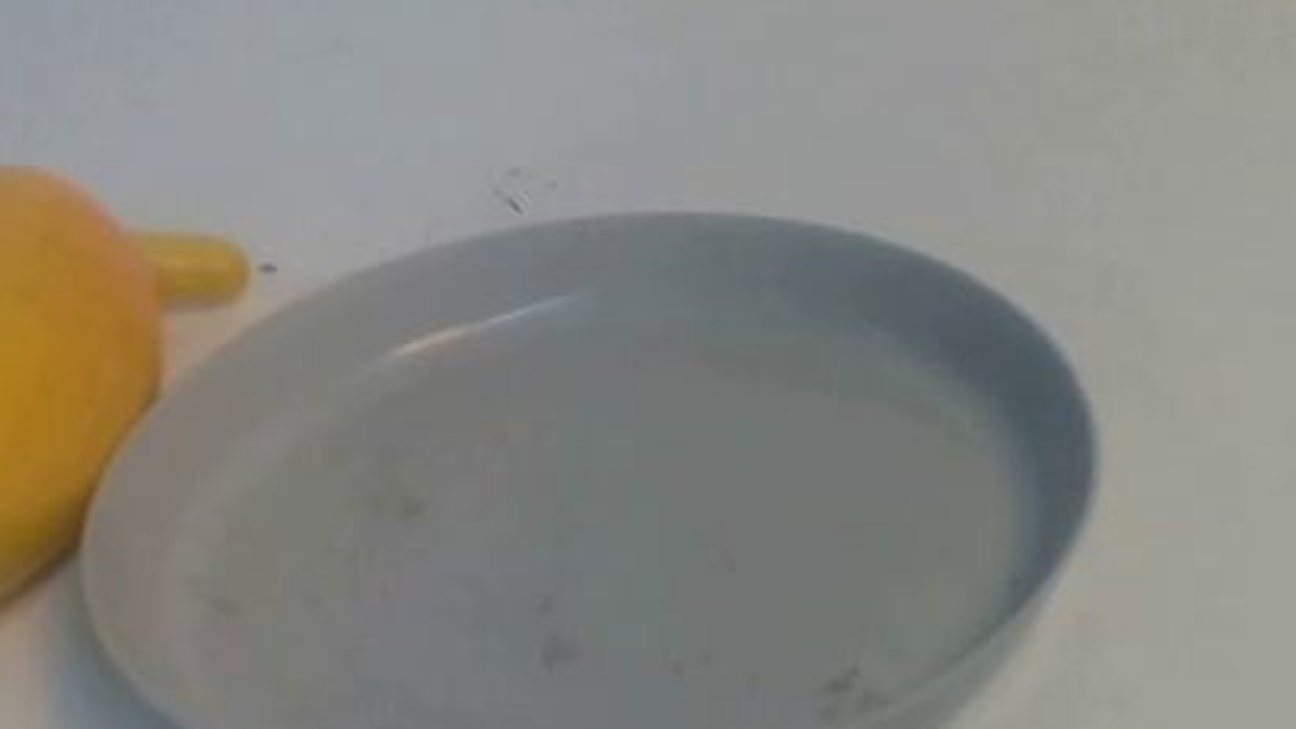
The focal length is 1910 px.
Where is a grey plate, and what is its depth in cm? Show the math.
Position in the image: (587, 530)
Edges: (84, 533), (1077, 533)
Size in the image = 1077 - 84 = 993 px
Physical size ≈ 18.0 cm
Distance = focal length · physical size / size in the image = 1910 · 18.0 / 993 = 34.6 cm
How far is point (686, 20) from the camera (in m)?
0.538
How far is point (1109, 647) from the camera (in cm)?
34.0
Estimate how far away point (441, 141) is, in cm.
48.9
